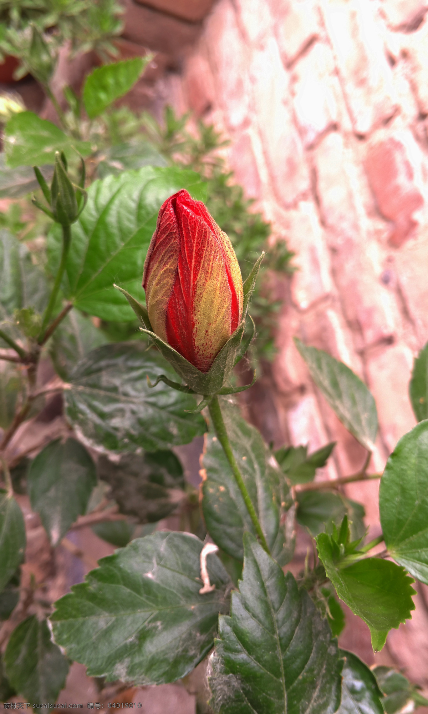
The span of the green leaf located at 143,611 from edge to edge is 4 centimetres.
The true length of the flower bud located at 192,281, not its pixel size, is 4 centimetres.
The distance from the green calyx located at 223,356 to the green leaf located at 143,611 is 8 centimetres.
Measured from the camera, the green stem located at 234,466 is 13 centimetres away.
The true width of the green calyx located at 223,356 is 3 centimetres.
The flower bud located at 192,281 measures 2 centimetres across.
